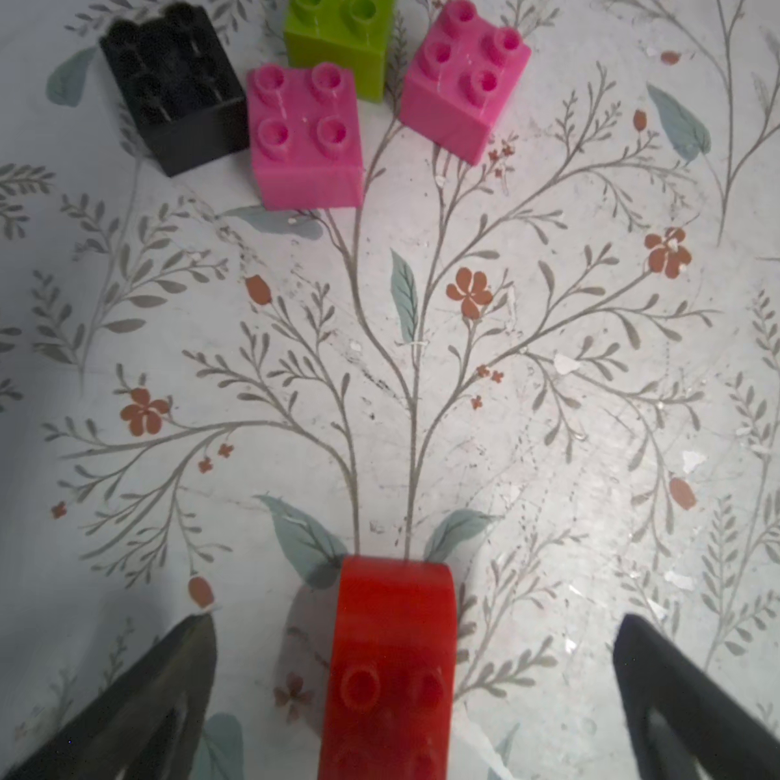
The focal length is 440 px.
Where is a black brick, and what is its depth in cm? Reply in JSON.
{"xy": [175, 89], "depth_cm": 12.5}
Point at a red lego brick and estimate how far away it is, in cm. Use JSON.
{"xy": [390, 669], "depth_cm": 10.7}
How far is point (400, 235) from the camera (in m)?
0.147
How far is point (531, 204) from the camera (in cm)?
15.5
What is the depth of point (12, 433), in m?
0.124
